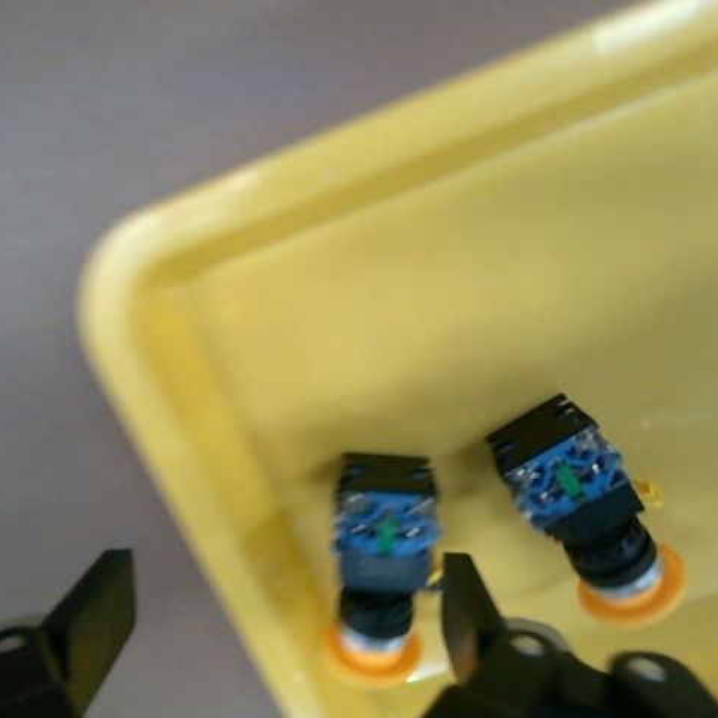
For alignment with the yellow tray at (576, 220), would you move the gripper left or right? right
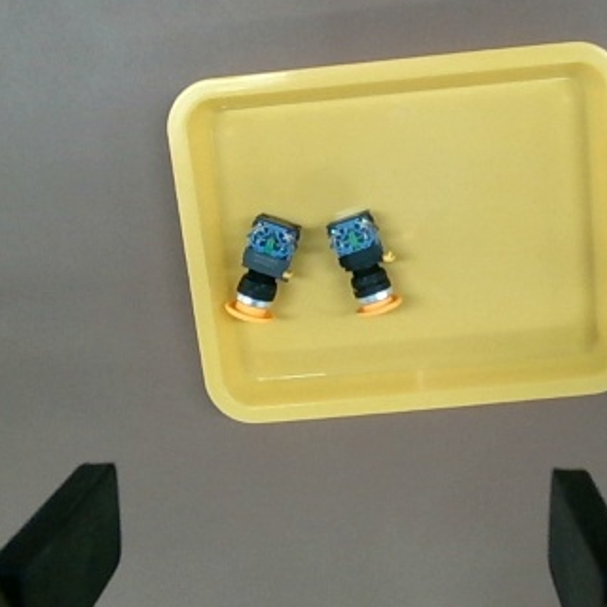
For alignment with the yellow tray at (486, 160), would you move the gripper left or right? right
